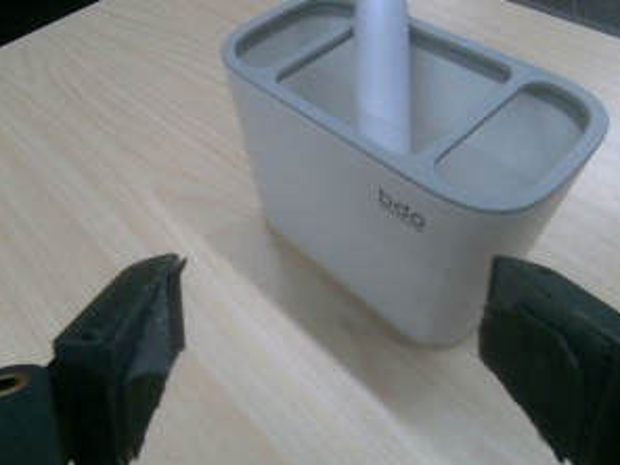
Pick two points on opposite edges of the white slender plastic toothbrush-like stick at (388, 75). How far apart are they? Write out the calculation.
Real size ≈ 2.3 cm
Endpoints: (356, 77), (408, 75)
Size in pixels = √((408 - 356)² + (77 - 75)²) = 52 px
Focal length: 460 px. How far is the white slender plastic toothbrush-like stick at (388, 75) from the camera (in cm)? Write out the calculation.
Depth = focal length · real size / size in pixels = 460 · 2.3 / 52 = 20.3 cm
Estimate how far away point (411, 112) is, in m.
0.217
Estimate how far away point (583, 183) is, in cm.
28.4
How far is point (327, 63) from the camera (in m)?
0.204
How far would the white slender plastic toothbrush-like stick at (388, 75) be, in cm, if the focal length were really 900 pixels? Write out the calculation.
Depth = focal length · real size / size in pixels = 900 · 2.3 / 52 = 39.8 cm
